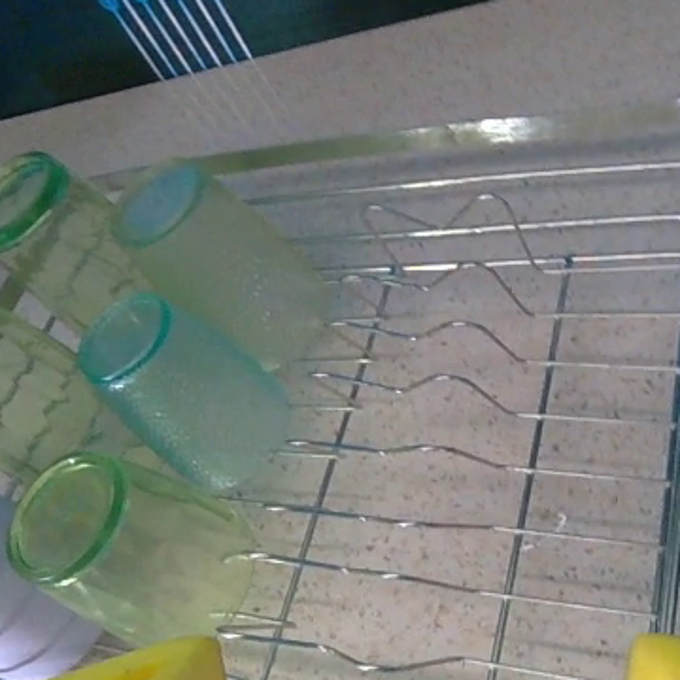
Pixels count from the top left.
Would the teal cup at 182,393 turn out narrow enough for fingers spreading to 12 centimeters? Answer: yes
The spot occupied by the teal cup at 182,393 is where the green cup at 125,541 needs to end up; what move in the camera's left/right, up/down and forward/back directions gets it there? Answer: right by 1.1 centimeters, up by 6.3 centimeters, forward by 4.4 centimeters
